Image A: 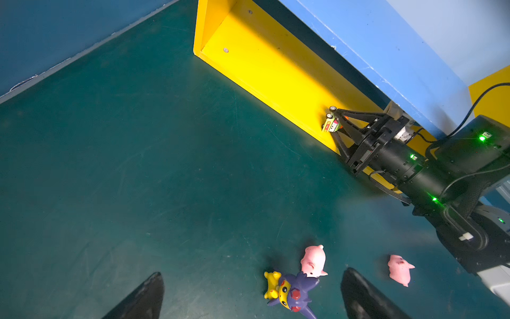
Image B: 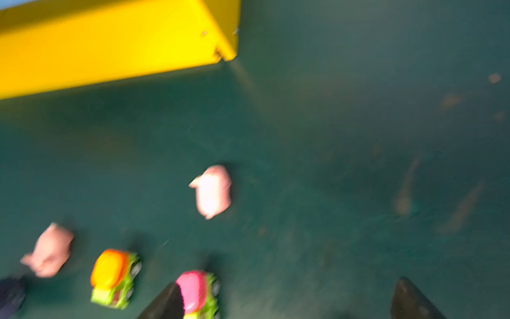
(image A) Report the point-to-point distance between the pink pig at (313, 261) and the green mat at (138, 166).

26.2 centimetres

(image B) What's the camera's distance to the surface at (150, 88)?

38.3 centimetres

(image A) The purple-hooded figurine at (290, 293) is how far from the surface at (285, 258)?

6.2 centimetres

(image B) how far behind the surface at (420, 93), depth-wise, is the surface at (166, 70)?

12.1 centimetres

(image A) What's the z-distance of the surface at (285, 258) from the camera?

26.5 centimetres

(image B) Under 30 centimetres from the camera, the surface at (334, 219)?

Yep

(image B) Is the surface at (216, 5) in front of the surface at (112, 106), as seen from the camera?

Yep

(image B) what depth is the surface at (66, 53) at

44.5 centimetres

